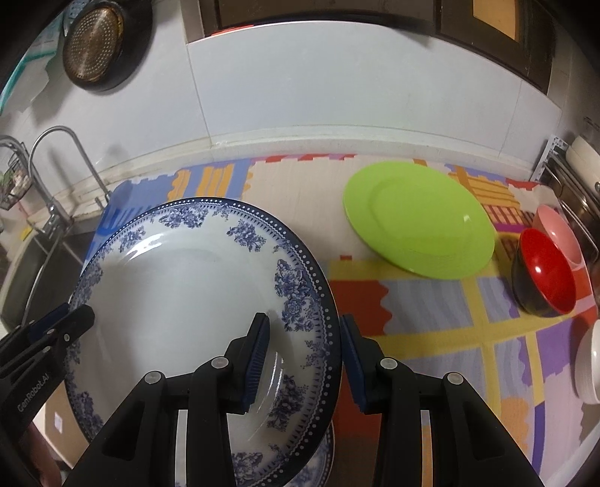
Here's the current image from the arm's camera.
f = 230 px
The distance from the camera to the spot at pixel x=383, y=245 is 9.6 inches.
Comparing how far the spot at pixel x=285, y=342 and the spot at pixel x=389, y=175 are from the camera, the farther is the spot at pixel x=389, y=175.
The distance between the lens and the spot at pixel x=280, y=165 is 14.0 inches.
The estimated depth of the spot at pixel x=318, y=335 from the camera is 4.3 inches.
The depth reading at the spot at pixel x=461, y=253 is 9.4 inches.
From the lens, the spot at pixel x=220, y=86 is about 10.9 inches away.
